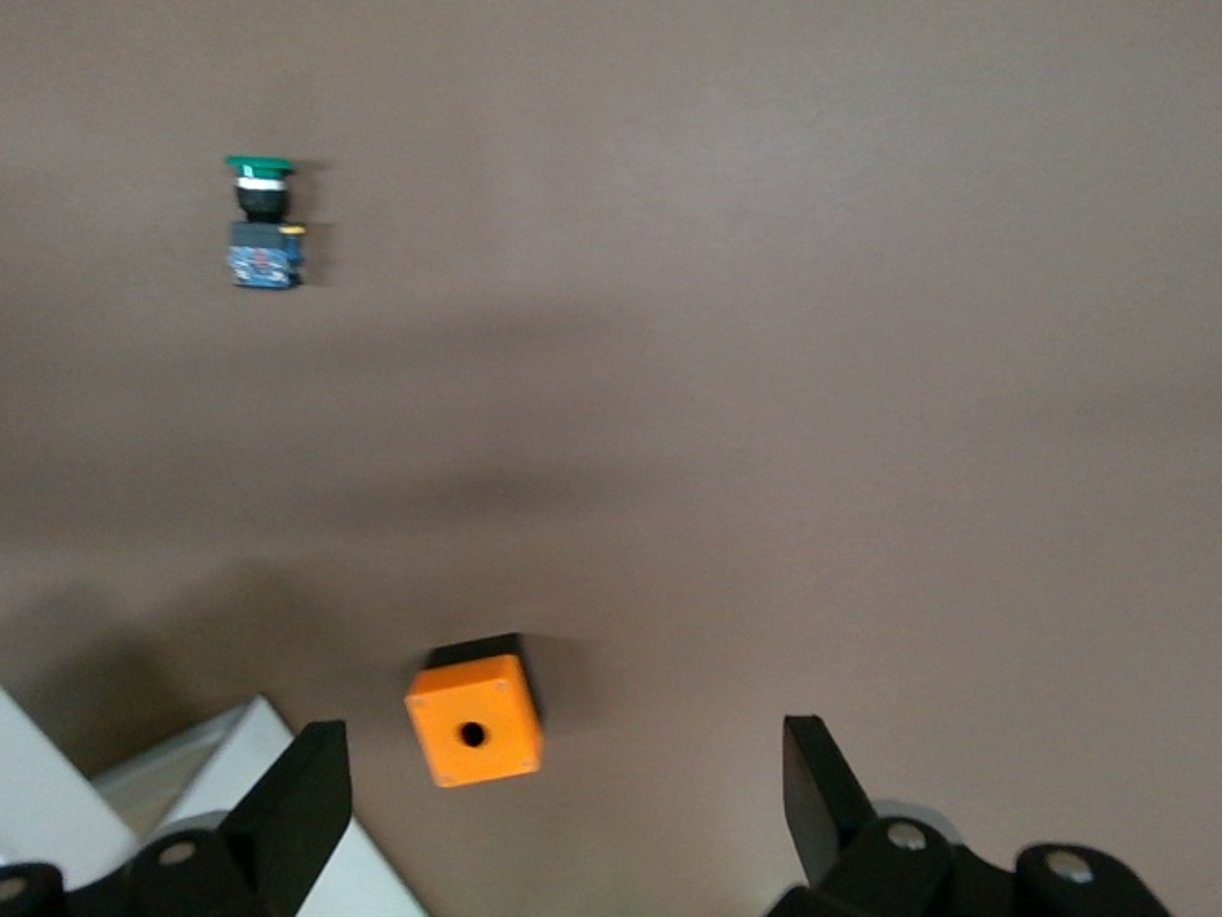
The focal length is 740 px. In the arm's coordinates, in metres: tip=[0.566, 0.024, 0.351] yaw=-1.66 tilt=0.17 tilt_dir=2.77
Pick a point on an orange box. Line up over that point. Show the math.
Orange box: at (474, 719)
Going straight down, the gripper lands at: (617, 406)
Error right in the image: about -0.099 m
Error up in the image: about -0.206 m
Image right, in the arm's axes = (cos(yaw), sin(yaw)) = (cos(-1.66), sin(-1.66)) = (-0.089, -0.996)
Image up, in the arm's axes = (-sin(yaw), cos(yaw)) = (0.996, -0.089)
Move = error right * image right + error up * image up = -0.099 * (-0.089, -0.996) + (-0.206) * (0.996, -0.089) = (-0.196, 0.117) m
Goal = tip + move = (0.566, 0.024) + (-0.196, 0.117) = (0.370, 0.141) m
Distance to move = sqrt((-0.196)^2 + 0.117^2) = 0.228 m
Lined up before moving (within 0.02 m)? 0.228 >= 0.02, so no
